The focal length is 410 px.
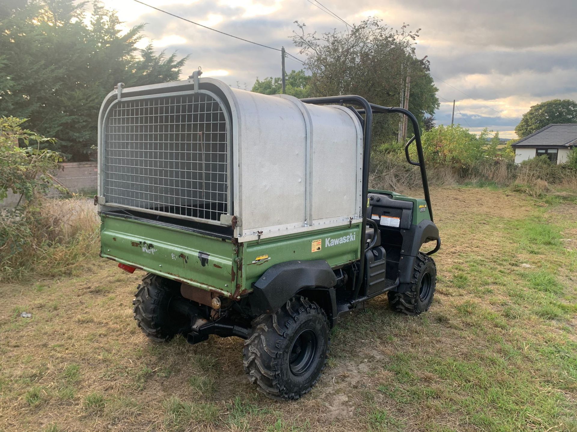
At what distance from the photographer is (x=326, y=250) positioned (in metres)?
3.11

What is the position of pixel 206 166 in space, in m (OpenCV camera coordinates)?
(-0.66, -0.40, 3.34)

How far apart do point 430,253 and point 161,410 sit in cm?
325

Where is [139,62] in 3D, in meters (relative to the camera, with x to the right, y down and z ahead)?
(-6.29, -6.50, 17.42)

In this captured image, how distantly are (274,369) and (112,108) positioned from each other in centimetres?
232

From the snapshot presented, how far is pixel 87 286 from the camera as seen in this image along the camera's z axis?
5035 millimetres

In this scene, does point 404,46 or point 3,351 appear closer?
point 3,351

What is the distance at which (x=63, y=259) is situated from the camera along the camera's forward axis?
5.52 m

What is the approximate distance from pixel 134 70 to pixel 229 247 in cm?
1655

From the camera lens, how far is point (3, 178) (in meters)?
5.04

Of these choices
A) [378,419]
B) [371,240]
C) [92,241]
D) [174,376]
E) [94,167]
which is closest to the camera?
[378,419]

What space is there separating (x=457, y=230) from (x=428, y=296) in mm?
4898

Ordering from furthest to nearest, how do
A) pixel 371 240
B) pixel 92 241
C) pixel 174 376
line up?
pixel 92 241 → pixel 371 240 → pixel 174 376

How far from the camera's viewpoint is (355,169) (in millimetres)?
3309

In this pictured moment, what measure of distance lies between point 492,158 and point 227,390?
18.6 metres

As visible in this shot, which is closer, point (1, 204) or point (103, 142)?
point (103, 142)

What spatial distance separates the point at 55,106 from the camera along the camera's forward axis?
14391 mm

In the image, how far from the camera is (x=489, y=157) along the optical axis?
61.0 ft

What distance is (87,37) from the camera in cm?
1539

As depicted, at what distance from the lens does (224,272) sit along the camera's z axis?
8.27ft

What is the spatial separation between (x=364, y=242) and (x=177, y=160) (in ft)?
5.33

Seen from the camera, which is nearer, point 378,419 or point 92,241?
point 378,419

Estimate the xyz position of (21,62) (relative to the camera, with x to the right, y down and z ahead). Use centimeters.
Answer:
(-851, -490, 1316)
